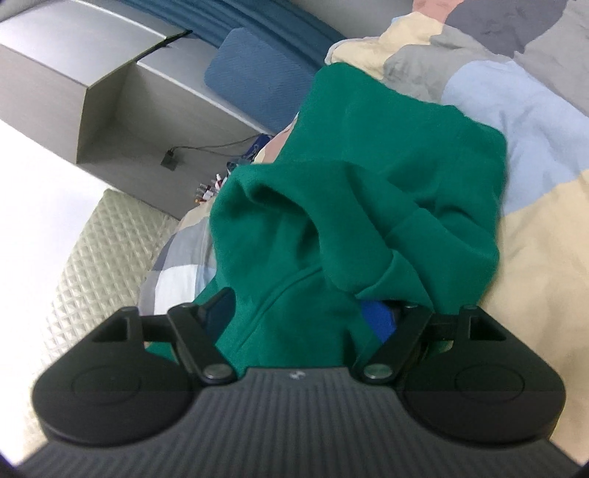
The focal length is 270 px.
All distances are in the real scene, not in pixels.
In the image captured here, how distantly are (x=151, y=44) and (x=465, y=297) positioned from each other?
71.47 inches

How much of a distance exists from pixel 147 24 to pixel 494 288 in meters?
2.128

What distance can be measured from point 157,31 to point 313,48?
1096 mm

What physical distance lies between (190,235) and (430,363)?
34.11 inches

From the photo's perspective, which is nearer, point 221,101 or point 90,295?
point 90,295

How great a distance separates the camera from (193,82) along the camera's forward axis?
1.240m

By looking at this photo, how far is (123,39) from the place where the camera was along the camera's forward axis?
1.028m

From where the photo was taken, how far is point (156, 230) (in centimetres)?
117.6

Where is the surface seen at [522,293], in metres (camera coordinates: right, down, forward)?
(0.146, 0.042, 0.132)

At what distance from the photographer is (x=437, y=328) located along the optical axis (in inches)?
3.40

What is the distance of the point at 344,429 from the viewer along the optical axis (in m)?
0.042

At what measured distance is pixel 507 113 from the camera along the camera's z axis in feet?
0.583

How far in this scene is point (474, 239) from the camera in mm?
146

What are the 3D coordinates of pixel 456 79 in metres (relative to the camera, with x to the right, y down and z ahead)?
(0.177, -0.171, 0.237)

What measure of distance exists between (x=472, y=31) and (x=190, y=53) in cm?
170.1

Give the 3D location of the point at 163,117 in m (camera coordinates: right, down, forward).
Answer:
(-0.755, -0.630, 1.308)

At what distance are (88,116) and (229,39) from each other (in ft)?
2.527

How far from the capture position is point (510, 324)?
0.130 meters

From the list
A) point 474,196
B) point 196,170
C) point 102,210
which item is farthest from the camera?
point 196,170

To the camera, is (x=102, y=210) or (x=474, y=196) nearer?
(x=474, y=196)

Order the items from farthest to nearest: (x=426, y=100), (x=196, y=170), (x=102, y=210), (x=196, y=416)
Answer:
(x=196, y=170), (x=102, y=210), (x=426, y=100), (x=196, y=416)

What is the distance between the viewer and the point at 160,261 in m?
0.868
